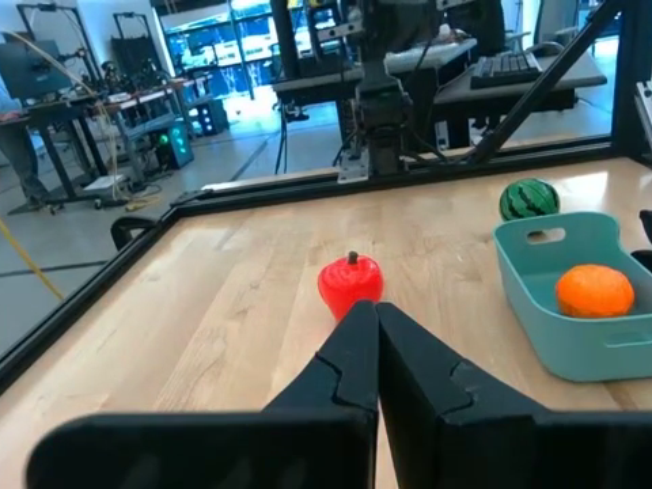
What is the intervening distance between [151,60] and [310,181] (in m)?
4.21

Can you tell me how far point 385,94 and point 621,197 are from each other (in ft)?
1.12

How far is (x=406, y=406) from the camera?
0.07 m

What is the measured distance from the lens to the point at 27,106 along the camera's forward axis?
3.76 meters

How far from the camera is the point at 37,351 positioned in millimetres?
449

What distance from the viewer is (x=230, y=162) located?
4190 millimetres

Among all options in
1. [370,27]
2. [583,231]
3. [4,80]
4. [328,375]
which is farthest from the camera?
[4,80]

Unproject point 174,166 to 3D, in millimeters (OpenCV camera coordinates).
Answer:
(-1530, -790, 4503)

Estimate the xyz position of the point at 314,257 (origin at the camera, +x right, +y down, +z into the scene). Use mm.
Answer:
(-13, 16, 531)

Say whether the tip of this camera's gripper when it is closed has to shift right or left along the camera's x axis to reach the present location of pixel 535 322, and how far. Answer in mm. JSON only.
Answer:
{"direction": "right", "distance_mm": 123}

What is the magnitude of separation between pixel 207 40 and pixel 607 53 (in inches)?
175.30

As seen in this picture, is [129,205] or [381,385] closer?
[381,385]

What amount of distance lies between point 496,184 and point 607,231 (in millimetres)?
287

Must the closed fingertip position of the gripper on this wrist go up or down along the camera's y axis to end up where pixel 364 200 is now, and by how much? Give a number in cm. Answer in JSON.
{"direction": "up", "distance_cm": 8.7}

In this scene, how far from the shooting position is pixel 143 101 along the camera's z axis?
4138 mm

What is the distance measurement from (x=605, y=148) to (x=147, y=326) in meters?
0.67

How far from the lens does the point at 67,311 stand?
49.7cm

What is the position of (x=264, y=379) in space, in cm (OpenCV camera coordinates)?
(-4.9, 10.8, 35.1)

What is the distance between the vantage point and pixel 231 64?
4.61 meters

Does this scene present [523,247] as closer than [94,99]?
Yes

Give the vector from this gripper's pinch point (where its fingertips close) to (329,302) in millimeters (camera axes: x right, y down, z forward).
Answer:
(-10, 29, 270)

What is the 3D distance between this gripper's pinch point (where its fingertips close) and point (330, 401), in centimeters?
5.0

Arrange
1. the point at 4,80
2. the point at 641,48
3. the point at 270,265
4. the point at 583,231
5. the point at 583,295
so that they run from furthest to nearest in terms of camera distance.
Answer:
the point at 4,80 > the point at 641,48 > the point at 270,265 > the point at 583,231 > the point at 583,295

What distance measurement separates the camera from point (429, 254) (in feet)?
1.58

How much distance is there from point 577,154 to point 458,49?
66.8cm

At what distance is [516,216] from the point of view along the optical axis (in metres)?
0.46
